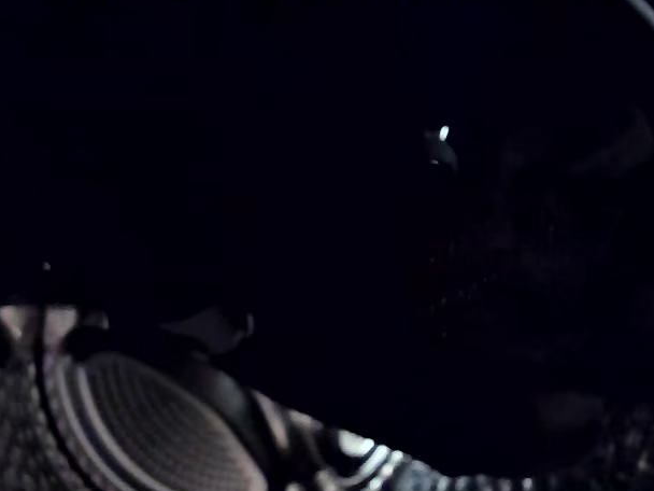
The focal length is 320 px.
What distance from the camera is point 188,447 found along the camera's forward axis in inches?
2.47

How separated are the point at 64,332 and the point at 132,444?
3.1 centimetres

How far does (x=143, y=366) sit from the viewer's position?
0.06 m

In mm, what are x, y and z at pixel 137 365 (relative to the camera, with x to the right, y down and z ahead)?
(-37, 24, 62)

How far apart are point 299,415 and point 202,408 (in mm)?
31

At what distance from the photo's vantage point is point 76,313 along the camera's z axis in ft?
0.25

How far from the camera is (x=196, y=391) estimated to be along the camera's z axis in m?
0.06

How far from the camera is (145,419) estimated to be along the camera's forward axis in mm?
64

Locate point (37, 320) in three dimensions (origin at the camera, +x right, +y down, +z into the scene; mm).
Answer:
(-70, 18, 75)

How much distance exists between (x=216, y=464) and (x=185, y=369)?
23 millimetres

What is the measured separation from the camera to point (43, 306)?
77 millimetres

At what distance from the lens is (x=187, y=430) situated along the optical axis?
0.06 m

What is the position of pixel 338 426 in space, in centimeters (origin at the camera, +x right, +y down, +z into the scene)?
(0.3, 4.3, 7.5)

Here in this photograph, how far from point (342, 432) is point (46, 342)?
7.8cm

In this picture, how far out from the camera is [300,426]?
86 mm

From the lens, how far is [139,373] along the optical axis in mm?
62

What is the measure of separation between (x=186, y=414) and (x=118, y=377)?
0.057ft
